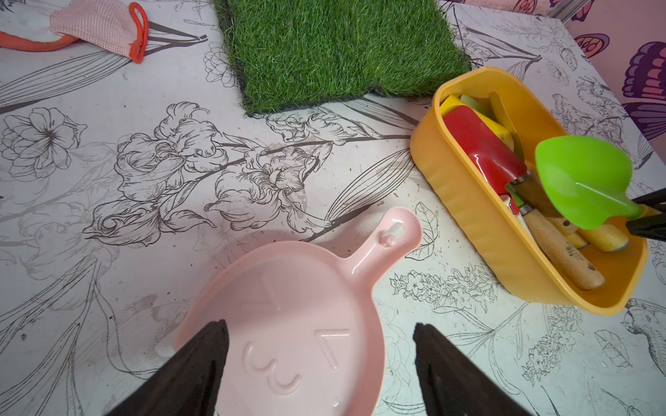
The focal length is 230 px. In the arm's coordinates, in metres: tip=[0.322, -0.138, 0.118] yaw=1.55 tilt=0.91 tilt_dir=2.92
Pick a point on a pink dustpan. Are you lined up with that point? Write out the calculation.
Pink dustpan: pixel (288, 306)
Spot straight below the gripper: (290, 326)
Gap right in the picture ~ -0.003 m
Gap up in the picture ~ 0.014 m
Picture right, in the arm's axes = (cos(yaw), sin(yaw)) = (cos(1.55), sin(1.55)) = (0.021, 1.000)
Picture up, in the arm's axes = (-sin(yaw), cos(yaw)) = (-1.000, 0.021)
Move = gap right * picture right + gap up * picture up = -0.003 * (0.021, 1.000) + 0.014 * (-1.000, 0.021) = (-0.014, -0.003) m
New position = tip + move = (0.322, -0.138) + (-0.014, -0.003) = (0.308, -0.141) m
Length of the move = sqrt((-0.014)**2 + (-0.003)**2) = 0.014 m
Lined up (within 0.02 m)? 0.014 < 0.02, so yes
